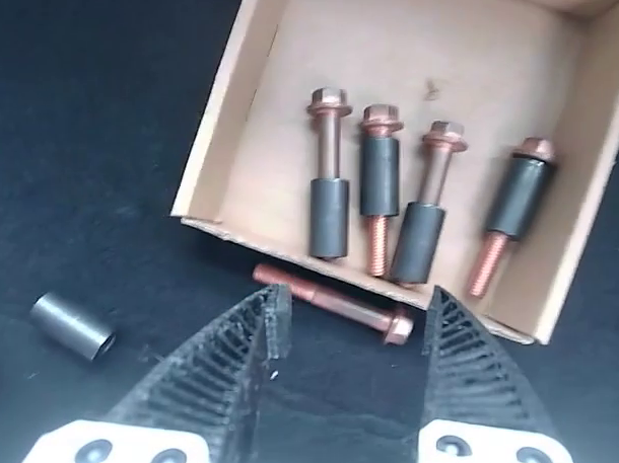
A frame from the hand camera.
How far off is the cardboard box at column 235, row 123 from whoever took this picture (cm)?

19.0 cm

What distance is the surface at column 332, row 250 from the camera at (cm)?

19.8 cm

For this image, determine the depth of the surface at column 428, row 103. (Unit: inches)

8.1 in

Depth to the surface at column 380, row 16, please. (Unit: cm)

20.7 cm

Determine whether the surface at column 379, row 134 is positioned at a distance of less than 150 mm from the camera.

Nope

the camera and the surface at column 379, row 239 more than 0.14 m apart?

Yep

